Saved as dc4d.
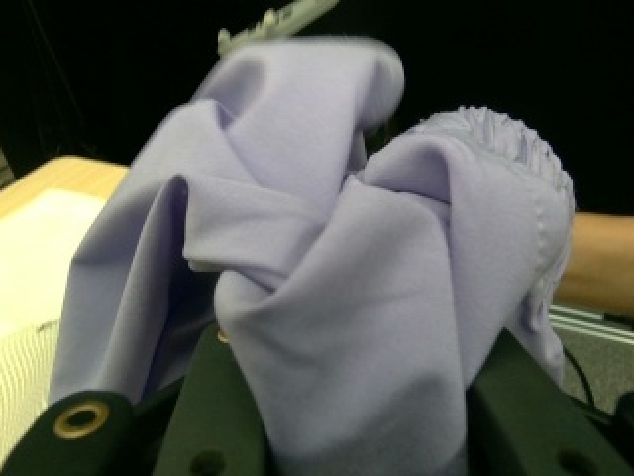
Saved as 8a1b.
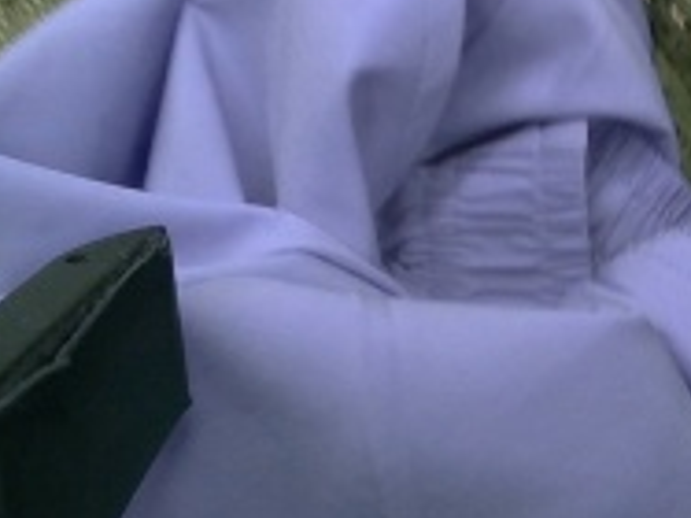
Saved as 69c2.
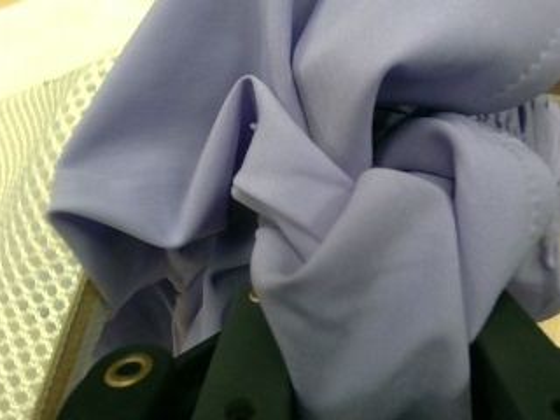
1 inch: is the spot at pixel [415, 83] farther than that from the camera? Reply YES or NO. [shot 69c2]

YES.

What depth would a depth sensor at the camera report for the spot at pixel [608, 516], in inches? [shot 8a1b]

4 inches.

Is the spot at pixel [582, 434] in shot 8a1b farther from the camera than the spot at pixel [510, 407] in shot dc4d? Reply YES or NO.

YES.

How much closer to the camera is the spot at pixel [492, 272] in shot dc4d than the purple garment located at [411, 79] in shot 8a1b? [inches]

2 inches.

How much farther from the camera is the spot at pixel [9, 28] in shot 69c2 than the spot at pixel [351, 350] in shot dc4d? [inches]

11 inches.

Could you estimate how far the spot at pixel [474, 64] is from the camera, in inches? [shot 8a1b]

6 inches.

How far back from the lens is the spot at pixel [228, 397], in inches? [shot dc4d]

3 inches.

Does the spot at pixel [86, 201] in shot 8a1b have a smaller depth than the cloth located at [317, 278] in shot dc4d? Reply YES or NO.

NO.

